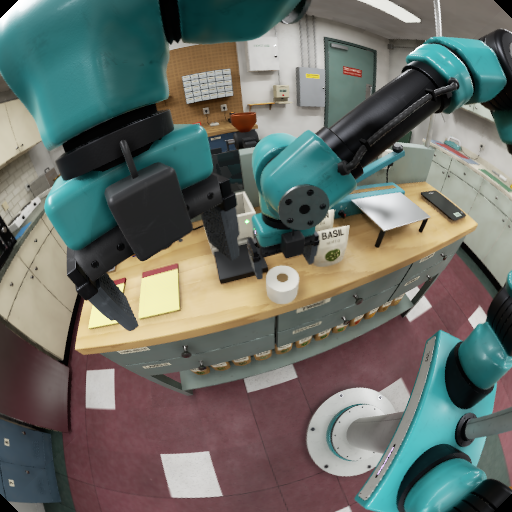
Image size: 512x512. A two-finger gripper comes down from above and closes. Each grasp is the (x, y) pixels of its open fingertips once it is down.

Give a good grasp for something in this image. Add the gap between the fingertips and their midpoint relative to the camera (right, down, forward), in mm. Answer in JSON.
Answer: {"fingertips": [[261, 286], [302, 287]], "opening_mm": 89, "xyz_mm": [57, 68, 454]}

